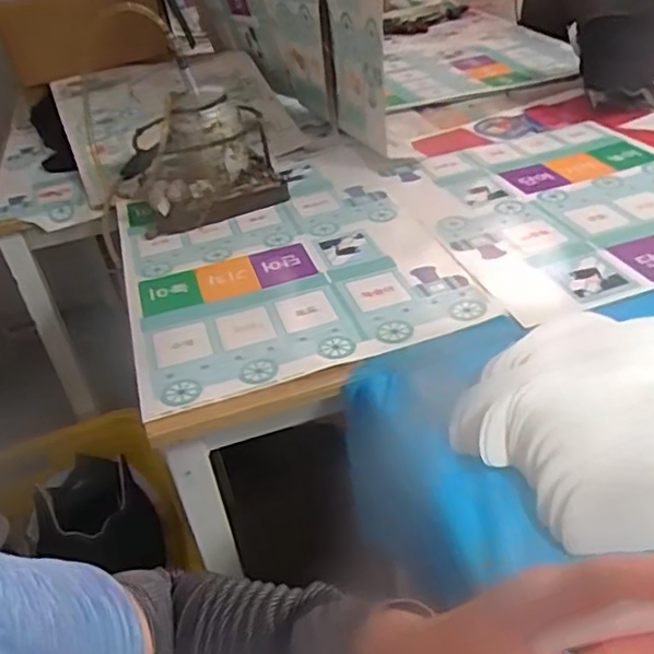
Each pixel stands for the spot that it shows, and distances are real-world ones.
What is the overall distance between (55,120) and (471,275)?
0.822 metres

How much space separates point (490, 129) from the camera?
1174mm

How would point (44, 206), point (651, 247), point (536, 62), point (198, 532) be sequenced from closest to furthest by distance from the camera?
point (198, 532) → point (651, 247) → point (44, 206) → point (536, 62)

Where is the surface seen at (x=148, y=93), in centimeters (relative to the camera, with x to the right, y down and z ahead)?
(-33.5, -43.8, 127.6)

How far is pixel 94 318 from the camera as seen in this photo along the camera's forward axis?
1.172 m

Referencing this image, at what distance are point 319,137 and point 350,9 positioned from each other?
0.245 m

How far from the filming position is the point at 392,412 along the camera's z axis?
63.7cm

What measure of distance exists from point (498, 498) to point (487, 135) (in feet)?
2.516

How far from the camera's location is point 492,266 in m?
0.807

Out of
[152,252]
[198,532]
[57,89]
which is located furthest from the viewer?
[57,89]

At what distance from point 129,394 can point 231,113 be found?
590mm

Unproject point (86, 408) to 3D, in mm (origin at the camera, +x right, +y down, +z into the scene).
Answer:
(-446, 151, 1266)

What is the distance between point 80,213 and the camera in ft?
3.396

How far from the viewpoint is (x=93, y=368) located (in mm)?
1226

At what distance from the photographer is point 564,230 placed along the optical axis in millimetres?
867

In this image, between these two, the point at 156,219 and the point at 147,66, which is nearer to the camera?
the point at 156,219

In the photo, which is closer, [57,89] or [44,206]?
[44,206]

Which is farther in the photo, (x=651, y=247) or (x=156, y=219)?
(x=156, y=219)

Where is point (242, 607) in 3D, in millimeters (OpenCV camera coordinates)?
(-50, 164, 399)

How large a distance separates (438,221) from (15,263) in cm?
66.8

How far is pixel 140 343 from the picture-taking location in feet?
2.477

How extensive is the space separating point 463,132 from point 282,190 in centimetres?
36.8

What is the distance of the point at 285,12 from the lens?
1108mm
